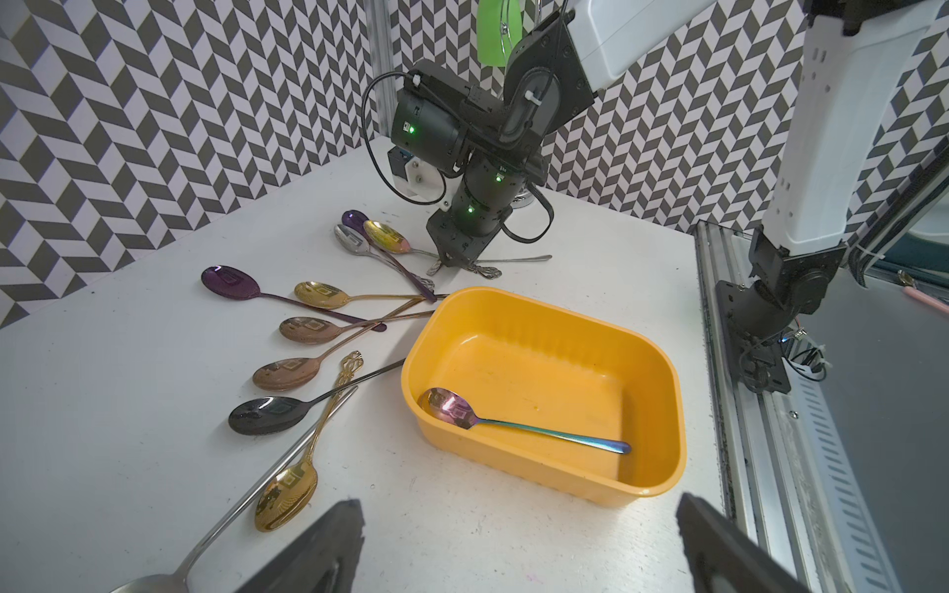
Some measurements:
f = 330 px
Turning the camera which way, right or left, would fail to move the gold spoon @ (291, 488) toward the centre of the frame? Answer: right
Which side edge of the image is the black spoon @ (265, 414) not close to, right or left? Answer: right
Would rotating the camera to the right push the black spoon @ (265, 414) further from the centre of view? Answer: yes
